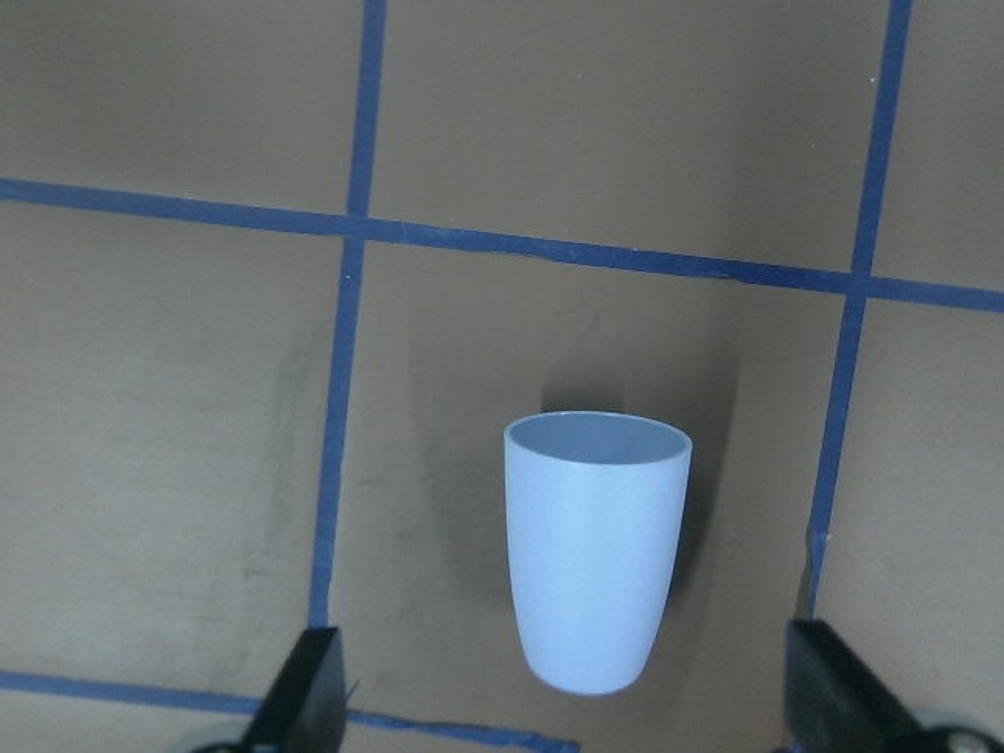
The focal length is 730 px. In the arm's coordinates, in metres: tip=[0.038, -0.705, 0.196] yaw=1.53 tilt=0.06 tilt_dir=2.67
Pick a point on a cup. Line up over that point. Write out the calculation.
Cup: at (593, 479)
Going straight down, the gripper lands at: (531, 508)
Gap right in the picture: about 0.023 m
Gap up in the picture: about 0.014 m
Picture right, in the arm's axes = (cos(yaw), sin(yaw)) = (cos(1.53), sin(1.53)) = (0.041, 0.999)
Picture up, in the arm's axes = (-sin(yaw), cos(yaw)) = (-0.999, 0.041)
Move = gap right * picture right + gap up * picture up = 0.023 * (0.041, 0.999) + 0.014 * (-0.999, 0.041) = (-0.013, 0.024) m
Target = tip + move = (0.038, -0.705) + (-0.013, 0.024) = (0.025, -0.681) m
Distance to move = sqrt((-0.013)^2 + 0.024^2) = 0.027 m
Lined up to begin with (within 0.02 m)? 0.027 >= 0.02, so no
